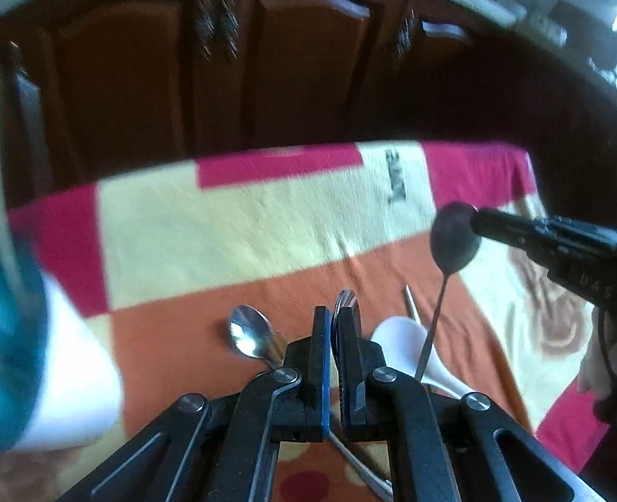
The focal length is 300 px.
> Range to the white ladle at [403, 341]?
23.7 centimetres
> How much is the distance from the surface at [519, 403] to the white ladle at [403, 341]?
14.4 centimetres
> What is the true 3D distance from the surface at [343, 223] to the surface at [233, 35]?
45.5 centimetres
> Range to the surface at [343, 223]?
28.8 centimetres
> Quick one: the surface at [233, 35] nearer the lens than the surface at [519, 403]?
No
